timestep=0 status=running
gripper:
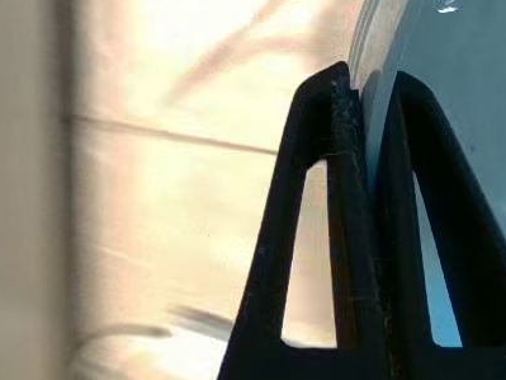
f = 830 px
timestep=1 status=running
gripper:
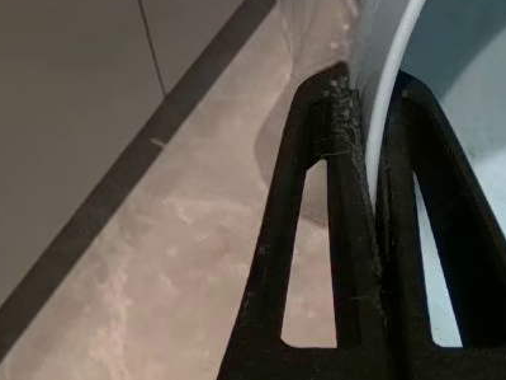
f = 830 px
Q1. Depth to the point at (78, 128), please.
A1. The depth at the point at (78, 128) is 70.3 cm.

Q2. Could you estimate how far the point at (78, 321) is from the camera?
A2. The z-distance from the camera to the point at (78, 321) is 82.1 cm.

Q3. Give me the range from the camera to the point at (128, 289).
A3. The point at (128, 289) is at a depth of 83.4 cm.

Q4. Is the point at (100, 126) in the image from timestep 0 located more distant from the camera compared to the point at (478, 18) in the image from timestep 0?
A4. Yes

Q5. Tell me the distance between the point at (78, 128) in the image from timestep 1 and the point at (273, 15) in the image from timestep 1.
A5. The actual distance between the point at (78, 128) in the image from timestep 1 and the point at (273, 15) in the image from timestep 1 is close to 38.3 cm.

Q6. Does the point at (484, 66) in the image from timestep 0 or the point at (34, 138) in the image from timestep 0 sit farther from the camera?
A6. Checking the point at (484, 66) in the image from timestep 0 against the point at (34, 138) in the image from timestep 0, the farther from the camera turns out to be the point at (34, 138) in the image from timestep 0.

